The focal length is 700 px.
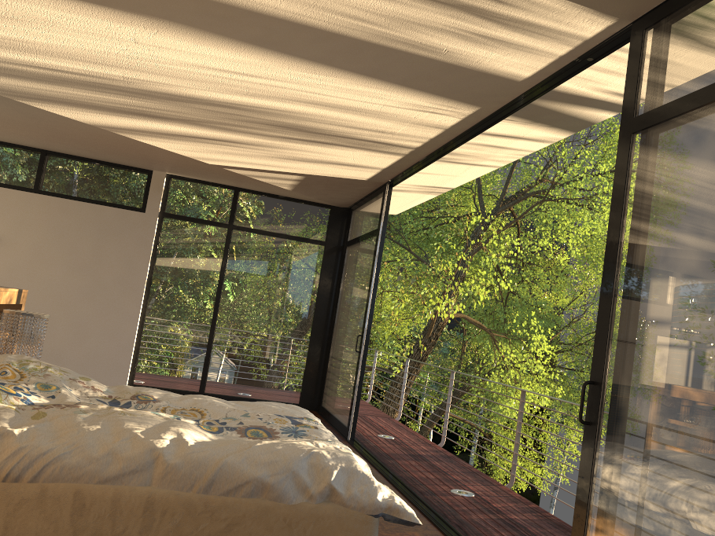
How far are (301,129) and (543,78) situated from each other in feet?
5.76

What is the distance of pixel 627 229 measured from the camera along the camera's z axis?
261 cm

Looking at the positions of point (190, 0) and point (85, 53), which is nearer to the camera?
point (190, 0)

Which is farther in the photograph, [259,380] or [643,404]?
[259,380]

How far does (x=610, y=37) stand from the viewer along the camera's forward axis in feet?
9.73

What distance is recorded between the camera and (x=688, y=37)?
243cm

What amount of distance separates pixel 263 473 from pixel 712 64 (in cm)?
205

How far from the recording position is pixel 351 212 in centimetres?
828

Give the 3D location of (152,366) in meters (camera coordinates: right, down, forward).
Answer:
(-2.32, 1.12, 8.02)

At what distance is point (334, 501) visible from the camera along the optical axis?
7.82ft

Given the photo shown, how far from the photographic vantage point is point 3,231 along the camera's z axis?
7.67 meters

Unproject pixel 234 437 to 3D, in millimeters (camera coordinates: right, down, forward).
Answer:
(-481, 666, 2772)

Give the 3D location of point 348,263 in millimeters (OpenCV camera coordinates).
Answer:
(-106, -50, 8007)

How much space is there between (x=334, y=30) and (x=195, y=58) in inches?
30.4

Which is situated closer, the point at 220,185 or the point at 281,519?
the point at 281,519

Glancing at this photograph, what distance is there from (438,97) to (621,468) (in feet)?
7.52

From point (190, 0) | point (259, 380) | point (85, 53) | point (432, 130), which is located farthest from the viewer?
point (259, 380)

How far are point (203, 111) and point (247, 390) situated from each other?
4639mm

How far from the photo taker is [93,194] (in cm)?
796

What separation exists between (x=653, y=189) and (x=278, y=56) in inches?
71.3

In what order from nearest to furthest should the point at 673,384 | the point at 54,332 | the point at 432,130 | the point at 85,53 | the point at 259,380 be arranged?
the point at 673,384 → the point at 85,53 → the point at 432,130 → the point at 54,332 → the point at 259,380

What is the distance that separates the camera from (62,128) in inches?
205

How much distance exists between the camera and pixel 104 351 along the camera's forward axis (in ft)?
25.7
